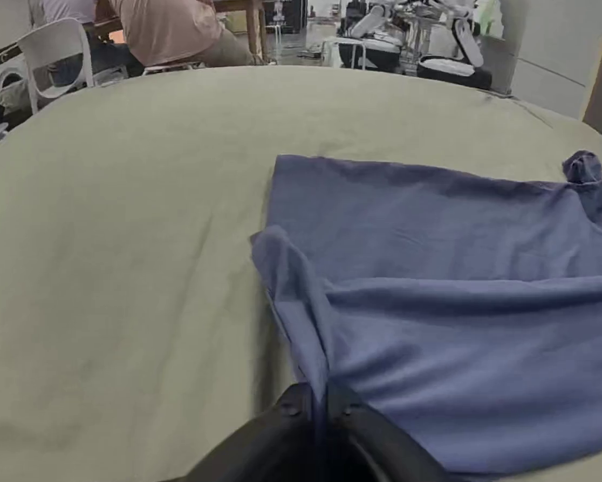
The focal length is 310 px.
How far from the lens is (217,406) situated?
0.147 metres

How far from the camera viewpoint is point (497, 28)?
7.591 feet

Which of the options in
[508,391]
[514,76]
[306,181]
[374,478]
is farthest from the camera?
[514,76]

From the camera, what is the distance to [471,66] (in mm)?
2265

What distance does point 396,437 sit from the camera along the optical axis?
0.222ft

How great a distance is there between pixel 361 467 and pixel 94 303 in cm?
21.4

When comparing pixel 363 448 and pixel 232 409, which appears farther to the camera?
pixel 232 409

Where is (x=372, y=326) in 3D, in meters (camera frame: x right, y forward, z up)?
(0.041, 0.170, -0.049)

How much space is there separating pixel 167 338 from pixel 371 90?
0.651 m

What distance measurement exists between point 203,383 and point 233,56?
58.66 inches

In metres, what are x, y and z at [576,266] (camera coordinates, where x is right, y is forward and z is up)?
(0.272, 0.221, -0.022)

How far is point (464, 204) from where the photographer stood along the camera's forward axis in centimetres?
28.7

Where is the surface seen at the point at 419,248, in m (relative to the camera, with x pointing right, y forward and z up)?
(0.097, 0.238, -0.006)

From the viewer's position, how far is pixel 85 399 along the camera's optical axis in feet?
0.460

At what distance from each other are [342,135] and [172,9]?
1.102m

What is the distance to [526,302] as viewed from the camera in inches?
6.89

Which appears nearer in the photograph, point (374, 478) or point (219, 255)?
point (374, 478)

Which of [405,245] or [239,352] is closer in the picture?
[239,352]

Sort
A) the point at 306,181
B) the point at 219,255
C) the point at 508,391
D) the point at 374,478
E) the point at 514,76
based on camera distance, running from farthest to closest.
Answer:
the point at 514,76 > the point at 306,181 > the point at 219,255 > the point at 508,391 > the point at 374,478

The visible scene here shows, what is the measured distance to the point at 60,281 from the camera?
0.208 meters

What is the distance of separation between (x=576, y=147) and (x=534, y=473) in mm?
780

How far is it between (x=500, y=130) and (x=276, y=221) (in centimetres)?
53.0

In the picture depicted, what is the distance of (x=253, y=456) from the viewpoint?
64 millimetres
